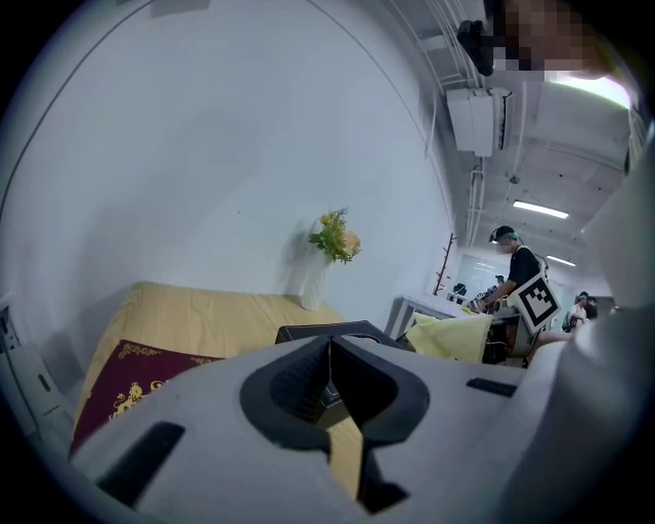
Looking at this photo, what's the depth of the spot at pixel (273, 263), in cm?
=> About 49.1 cm.
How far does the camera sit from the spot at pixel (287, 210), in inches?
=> I'd say 18.7 in.
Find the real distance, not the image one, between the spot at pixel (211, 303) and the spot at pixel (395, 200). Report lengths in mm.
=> ~1061 mm
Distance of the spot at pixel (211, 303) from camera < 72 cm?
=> yes
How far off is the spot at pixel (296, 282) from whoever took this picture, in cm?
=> About 56.8 cm from the camera.
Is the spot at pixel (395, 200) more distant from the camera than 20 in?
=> yes
